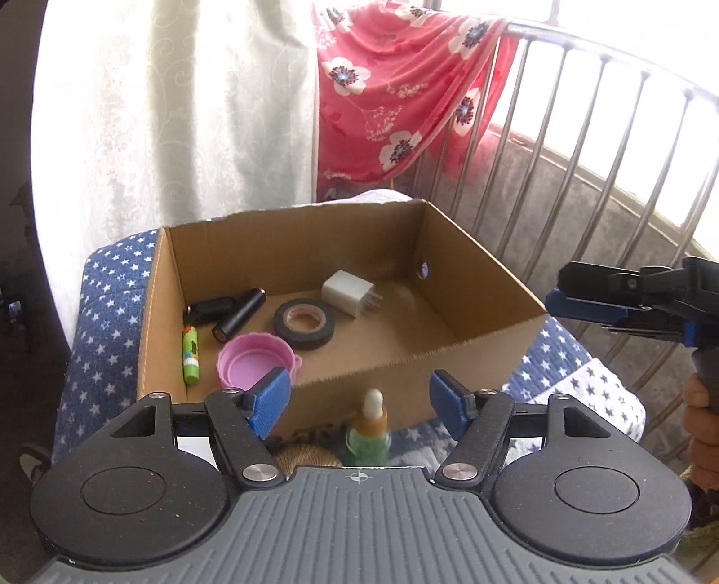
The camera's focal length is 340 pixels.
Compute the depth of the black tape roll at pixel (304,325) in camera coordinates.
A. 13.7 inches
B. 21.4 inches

A

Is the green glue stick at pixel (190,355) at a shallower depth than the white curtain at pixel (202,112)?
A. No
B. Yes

B

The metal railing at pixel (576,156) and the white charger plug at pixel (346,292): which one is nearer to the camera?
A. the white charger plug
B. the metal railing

A

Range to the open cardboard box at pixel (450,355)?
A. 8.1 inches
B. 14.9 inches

A

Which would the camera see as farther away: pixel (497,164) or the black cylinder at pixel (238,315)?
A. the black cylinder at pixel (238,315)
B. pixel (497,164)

B

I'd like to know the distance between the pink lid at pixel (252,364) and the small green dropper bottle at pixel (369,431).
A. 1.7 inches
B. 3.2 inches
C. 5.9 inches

C

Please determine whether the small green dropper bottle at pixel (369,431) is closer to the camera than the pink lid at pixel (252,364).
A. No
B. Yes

B

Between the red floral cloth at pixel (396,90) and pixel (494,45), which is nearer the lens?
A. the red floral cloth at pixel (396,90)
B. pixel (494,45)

B

